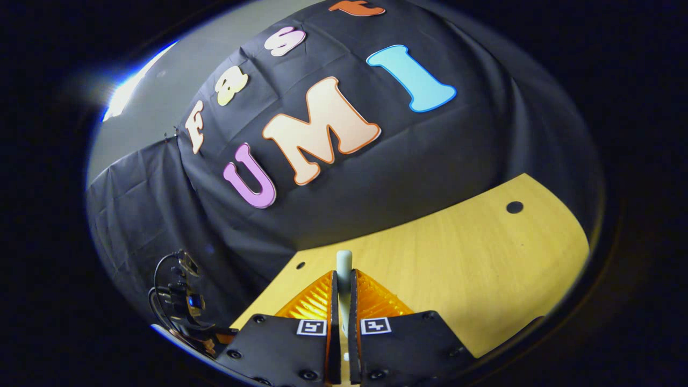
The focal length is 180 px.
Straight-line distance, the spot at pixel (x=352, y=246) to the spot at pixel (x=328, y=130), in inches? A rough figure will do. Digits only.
19

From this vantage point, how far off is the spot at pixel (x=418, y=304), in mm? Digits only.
263

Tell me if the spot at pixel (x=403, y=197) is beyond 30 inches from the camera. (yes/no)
No.

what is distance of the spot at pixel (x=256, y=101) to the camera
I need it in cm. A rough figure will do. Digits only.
57

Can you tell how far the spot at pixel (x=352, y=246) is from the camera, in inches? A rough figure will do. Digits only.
25

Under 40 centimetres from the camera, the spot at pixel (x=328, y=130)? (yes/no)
No.

